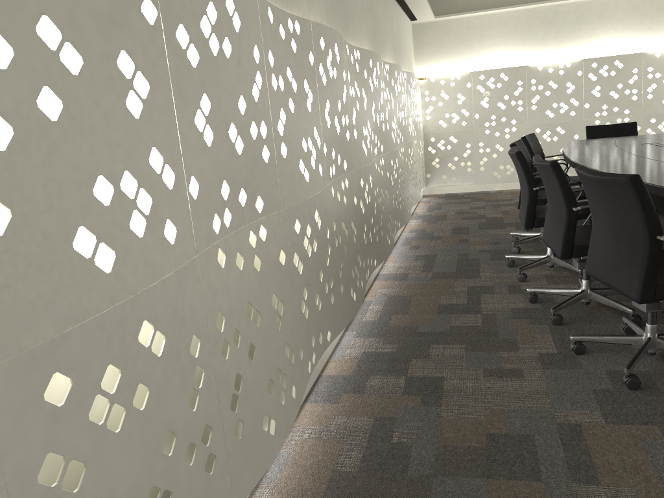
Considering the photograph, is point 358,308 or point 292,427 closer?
point 292,427

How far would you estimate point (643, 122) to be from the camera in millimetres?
6316

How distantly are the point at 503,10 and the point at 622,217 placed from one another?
5.14 meters

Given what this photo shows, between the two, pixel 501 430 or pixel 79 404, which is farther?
pixel 501 430

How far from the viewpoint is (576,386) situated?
6.82 ft

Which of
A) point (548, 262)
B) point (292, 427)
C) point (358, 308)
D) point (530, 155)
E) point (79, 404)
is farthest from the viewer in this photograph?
point (530, 155)

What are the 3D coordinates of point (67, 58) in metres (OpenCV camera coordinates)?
(-0.45, -0.32, 0.98)

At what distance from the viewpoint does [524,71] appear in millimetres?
6471

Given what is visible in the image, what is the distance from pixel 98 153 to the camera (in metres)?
0.95

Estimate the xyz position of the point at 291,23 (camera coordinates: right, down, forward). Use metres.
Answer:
(-0.15, -0.82, 2.08)

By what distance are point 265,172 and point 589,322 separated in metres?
1.76

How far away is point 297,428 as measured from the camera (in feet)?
6.50

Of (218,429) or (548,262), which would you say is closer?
(218,429)

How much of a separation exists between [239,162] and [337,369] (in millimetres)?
1172

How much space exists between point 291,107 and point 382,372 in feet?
3.64

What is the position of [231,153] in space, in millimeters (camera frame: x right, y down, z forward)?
(-261, -249, 1497)

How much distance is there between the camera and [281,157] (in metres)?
1.84

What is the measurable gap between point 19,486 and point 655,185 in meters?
2.30

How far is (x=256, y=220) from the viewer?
1672 mm

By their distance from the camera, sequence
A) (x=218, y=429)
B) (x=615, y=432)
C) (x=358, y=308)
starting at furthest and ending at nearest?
1. (x=358, y=308)
2. (x=615, y=432)
3. (x=218, y=429)

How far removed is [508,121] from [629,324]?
468 centimetres

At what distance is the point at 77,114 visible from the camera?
2.97 ft

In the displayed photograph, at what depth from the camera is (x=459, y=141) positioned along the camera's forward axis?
6.80 m
